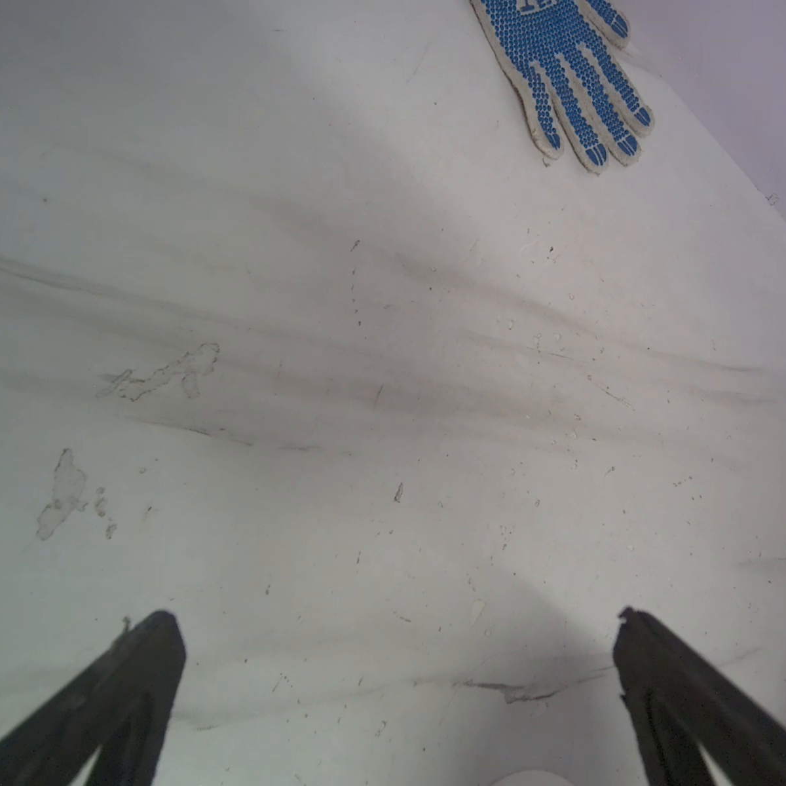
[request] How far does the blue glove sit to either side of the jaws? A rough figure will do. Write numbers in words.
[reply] Right by ten centimetres.
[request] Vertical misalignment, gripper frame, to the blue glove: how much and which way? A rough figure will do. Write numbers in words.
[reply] Up by fourteen centimetres.
